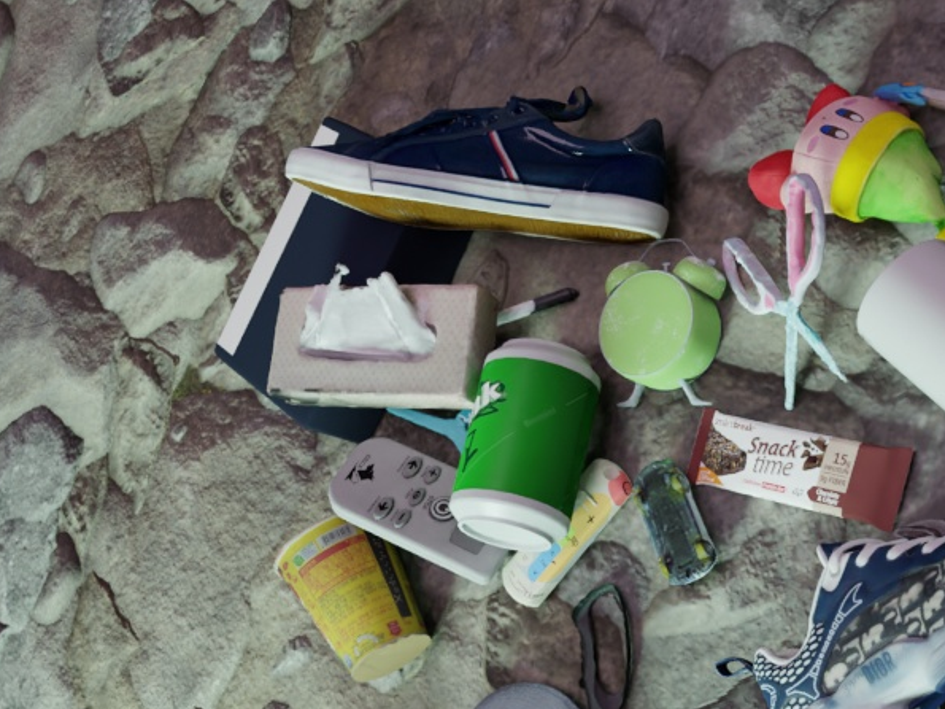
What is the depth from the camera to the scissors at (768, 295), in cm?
95.9
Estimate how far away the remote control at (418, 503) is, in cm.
111.0
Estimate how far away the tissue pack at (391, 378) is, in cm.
112.3
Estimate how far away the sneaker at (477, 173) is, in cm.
109.7
